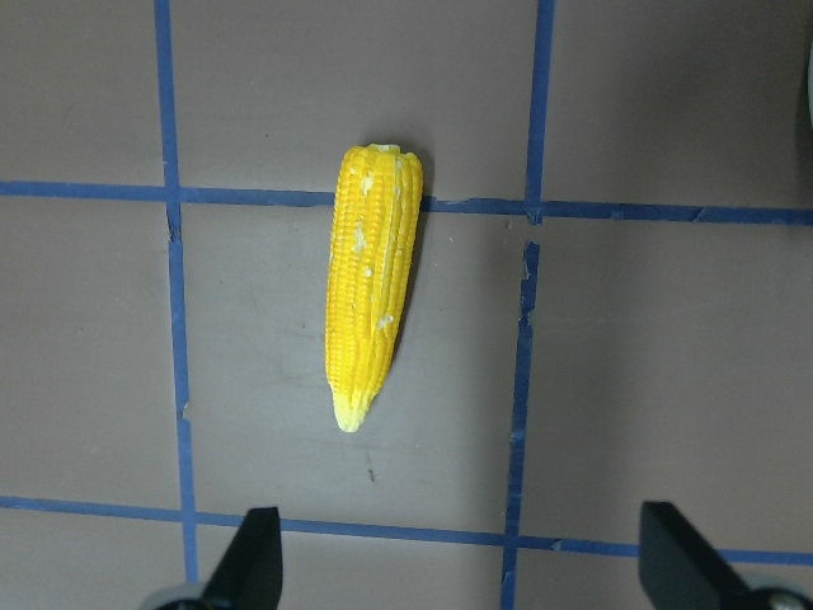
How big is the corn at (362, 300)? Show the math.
True span ≈ 18.4 cm
Opposite edges: (344, 429), (385, 145)
Span in pixels = sqrt((385 - 344)^2 + (429 - 145)^2) = 287 px
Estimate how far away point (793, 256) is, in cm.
36.9
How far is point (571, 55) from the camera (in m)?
0.354
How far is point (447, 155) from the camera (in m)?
0.372
